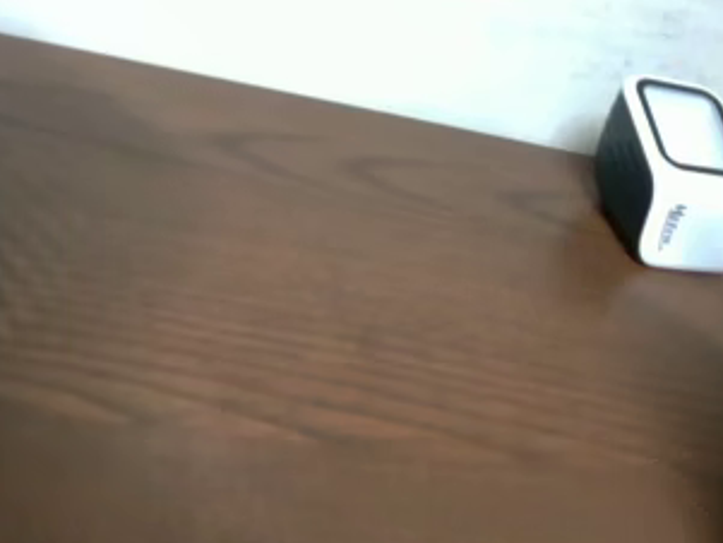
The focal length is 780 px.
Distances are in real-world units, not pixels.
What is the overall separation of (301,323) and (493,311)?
0.11 m

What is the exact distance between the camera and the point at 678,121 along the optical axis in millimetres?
505

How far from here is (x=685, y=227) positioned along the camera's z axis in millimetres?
477

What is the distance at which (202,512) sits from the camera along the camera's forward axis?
28.3cm

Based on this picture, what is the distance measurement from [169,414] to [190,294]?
79 mm

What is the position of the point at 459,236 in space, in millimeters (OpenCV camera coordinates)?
(61, -21, 476)

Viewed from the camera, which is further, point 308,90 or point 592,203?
point 308,90

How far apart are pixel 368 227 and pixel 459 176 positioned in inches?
4.22

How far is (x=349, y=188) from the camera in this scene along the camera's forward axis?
1.634 feet

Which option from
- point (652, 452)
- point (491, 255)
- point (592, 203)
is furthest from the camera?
point (592, 203)

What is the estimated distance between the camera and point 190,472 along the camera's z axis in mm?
297

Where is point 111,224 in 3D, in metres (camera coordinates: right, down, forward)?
(-0.125, -0.023, 0.417)

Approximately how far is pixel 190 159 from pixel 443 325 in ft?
0.62

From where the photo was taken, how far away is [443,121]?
1.992 feet

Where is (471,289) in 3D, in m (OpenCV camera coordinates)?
(0.062, 0.010, 0.433)

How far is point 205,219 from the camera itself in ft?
1.44

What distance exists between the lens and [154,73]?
573 millimetres

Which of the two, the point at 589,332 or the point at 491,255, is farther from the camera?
the point at 491,255

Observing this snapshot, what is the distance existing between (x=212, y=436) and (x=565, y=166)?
0.38 meters

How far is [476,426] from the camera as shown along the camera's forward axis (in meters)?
0.34

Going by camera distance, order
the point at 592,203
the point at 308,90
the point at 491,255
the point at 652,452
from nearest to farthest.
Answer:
the point at 652,452 < the point at 491,255 < the point at 592,203 < the point at 308,90

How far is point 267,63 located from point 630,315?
0.32m

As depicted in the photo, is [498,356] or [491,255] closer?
[498,356]
